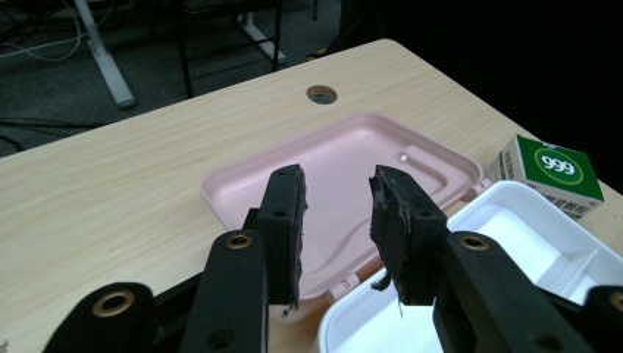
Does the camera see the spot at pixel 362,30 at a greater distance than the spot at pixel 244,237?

yep

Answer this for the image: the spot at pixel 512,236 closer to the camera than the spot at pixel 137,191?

yep

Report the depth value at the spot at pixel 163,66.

roughly 146.5 centimetres

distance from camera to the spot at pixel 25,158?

roughly 36.3 centimetres

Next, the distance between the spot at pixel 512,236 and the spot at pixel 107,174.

roughly 41.5 centimetres

